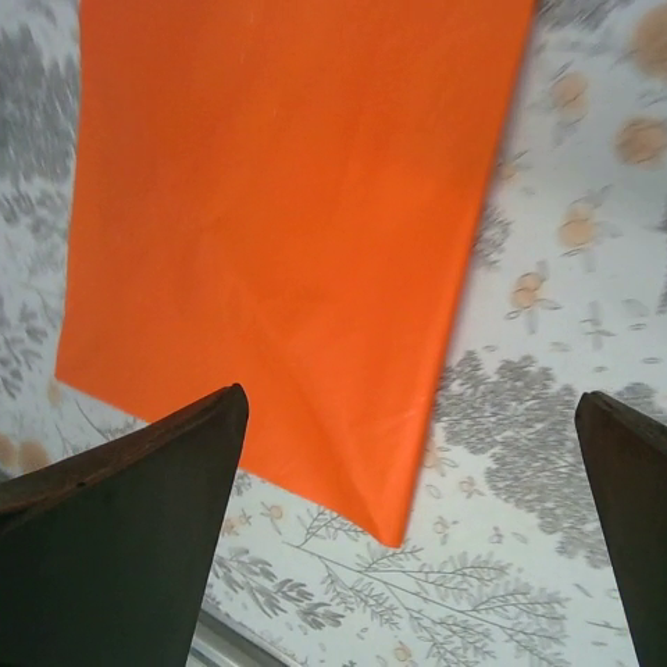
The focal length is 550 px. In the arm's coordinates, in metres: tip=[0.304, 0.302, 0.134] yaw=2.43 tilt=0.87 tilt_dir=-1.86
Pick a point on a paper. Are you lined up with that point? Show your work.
Paper: at (288, 209)
Where the gripper would land, going straight down: (520, 351)
Error right in the picture ≈ -0.127 m
Error up in the picture ≈ 0.071 m
Picture right, in the arm's axes = (cos(yaw), sin(yaw)) = (cos(2.43), sin(2.43)) = (-0.757, 0.653)
Picture up, in the arm's axes = (-sin(yaw), cos(yaw)) = (-0.653, -0.757)
Move = error right * picture right + error up * picture up = -0.127 * (-0.757, 0.653) + 0.071 * (-0.653, -0.757) = (0.050, -0.137) m
Goal = tip + move = (0.304, 0.302) + (0.050, -0.137) = (0.354, 0.165) m
Length of the move = sqrt(0.050^2 + (-0.137)^2) = 0.146 m
Lined up (within 0.02 m)? 0.146 >= 0.02, so no
